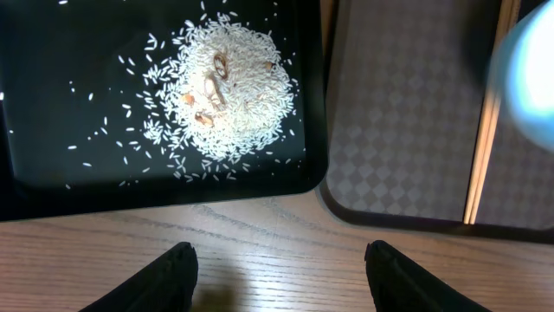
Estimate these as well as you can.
To reach the black tray near column 64, row 40, the hand has to go left.
For the fingertips to be even with the black tray near column 64, row 40, the arm must advance 0.180 m.
